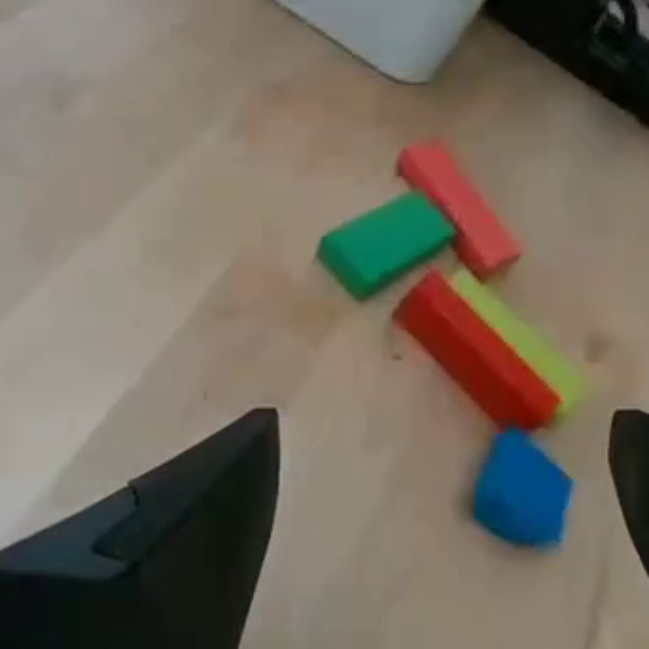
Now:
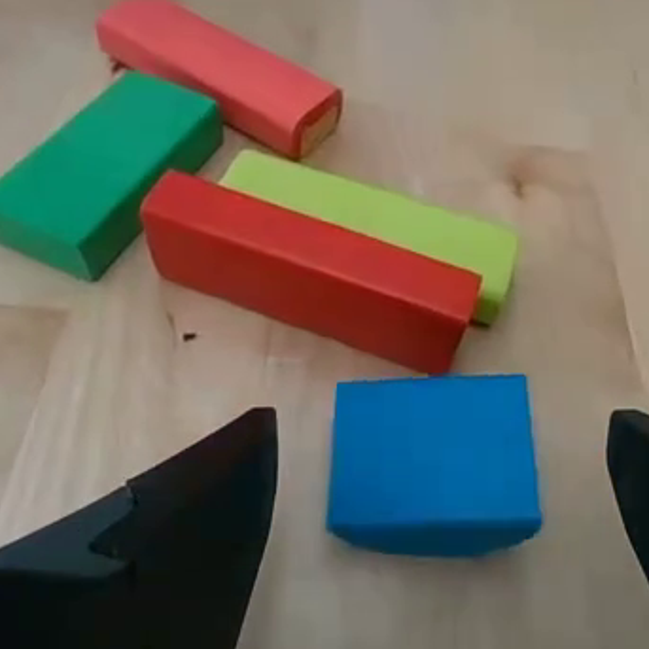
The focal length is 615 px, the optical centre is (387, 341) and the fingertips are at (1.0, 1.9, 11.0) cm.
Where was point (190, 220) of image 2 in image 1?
[432, 302]
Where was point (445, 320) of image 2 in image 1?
[533, 412]
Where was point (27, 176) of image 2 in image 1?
[353, 233]
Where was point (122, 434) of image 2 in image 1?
[352, 397]
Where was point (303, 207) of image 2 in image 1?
[483, 317]
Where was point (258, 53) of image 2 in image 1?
[487, 212]
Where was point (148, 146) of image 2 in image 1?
[413, 241]
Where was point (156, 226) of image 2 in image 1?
[413, 294]
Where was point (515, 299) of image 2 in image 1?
[567, 417]
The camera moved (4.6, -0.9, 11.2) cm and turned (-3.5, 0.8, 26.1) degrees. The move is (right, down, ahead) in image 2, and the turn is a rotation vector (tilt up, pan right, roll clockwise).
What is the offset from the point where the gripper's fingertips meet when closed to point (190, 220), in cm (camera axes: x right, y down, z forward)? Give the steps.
In image 1: (432, 302)
Lens distortion: small
Corrected for the turn = (432, 302) rotated by (3.5, -0.8, -26.1) degrees = (394, 251)
Parallax in x = 394 - 190 = 204 px
Pixels from centre = 394 - 387 = 7 px
Depth = (focal length * move right - pixels from centre * move ahead) / parallax = (615 * 4.6 - 7 * 11.2) / 204 = (2829 - 78.4) / 204 = 2750.6 / 204 = 13.5 cm
Right of the camera = (x - centre x) * depth / focal length = (190 - 387) * 13.5 / 615 = -4.3 cm
Down from the camera = (y - centre y) * depth / focal length = (220 - 341) * 13.5 / 615 = -2.7 cm
Offset = (right, down, depth) - fingertips = (-4.3, -2.7, 13.5) - (1.0, 1.9, 11.0) = (-5.3, -4.6, 2.5) cm
Is that point where the fingertips would close? no
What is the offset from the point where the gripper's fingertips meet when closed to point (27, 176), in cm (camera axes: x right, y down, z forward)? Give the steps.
In image 1: (353, 233)
Lens distortion: small
Corrected for the turn = (353, 233) rotated by (3.5, -0.8, -26.1) degrees = (291, 223)
Parallax in x = 291 - 27 = 264 px
Pixels from centre = 291 - 387 = -96 px
Depth = (focal length * move right - pixels from centre * move ahead) / parallax = (615 * 4.6 - (-96) * 11.2) / 264 = (2829 - (-1075.2)) / 264 = 3904.2 / 264 = 14.8 cm
Right of the camera = (x - centre x) * depth / focal length = (27 - 387) * 14.8 / 615 = -8.7 cm
Down from the camera = (y - centre y) * depth / focal length = (176 - 341) * 14.8 / 615 = -4.0 cm
Offset = (right, down, depth) - fingertips = (-8.7, -4.0, 14.8) - (1.0, 1.9, 11.0) = (-9.7, -5.9, 3.8) cm
Is that point where the fingertips would close? no
